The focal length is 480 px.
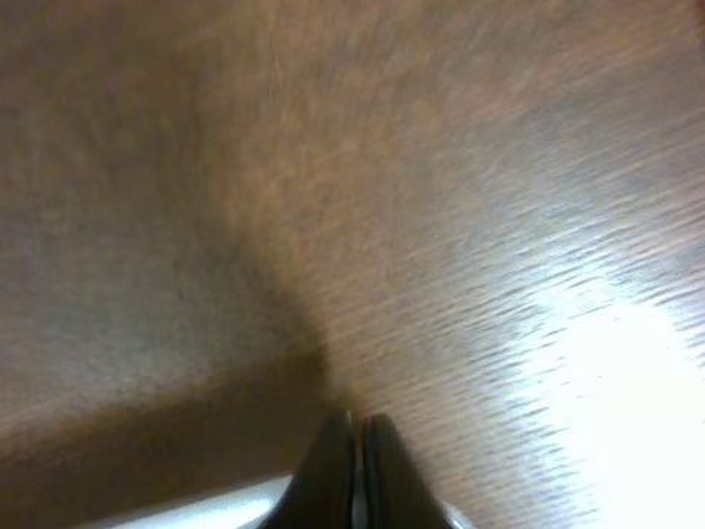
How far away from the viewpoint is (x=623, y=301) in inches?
4.28

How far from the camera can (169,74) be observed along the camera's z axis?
0.090 metres

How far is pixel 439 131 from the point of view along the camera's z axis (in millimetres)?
95

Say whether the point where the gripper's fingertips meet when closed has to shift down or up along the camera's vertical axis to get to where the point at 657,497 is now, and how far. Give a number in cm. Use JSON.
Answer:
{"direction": "down", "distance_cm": 3.0}

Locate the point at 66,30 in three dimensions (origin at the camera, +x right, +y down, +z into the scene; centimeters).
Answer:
(-5.2, -4.3, 8.7)

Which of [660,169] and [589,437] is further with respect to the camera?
[589,437]

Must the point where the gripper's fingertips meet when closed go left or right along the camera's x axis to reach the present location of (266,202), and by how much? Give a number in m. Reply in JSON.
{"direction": "left", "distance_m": 0.019}

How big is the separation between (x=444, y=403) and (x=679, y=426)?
0.063 metres

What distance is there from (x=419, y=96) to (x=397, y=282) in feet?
0.129

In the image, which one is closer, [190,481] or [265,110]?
[265,110]

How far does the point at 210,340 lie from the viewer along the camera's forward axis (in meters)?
0.109

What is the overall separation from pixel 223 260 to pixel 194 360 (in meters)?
0.026

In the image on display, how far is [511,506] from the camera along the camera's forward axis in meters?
0.129

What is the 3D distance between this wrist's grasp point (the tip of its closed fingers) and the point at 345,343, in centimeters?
2.3

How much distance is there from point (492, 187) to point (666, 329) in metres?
0.057

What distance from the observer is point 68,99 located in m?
0.091

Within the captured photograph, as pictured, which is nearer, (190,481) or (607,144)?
(607,144)

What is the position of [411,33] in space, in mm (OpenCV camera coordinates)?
(11, -43, 88)

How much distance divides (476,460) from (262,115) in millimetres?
99

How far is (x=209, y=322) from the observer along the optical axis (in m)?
0.108

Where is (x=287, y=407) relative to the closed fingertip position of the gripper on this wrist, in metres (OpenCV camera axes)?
(-0.017, 0.000, 0.021)

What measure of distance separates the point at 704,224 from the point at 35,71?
140 mm

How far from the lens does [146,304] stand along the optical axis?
0.348 ft

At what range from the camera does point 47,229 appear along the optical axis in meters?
0.100

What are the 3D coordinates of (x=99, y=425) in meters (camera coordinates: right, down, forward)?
(-0.062, 0.039, 0.116)
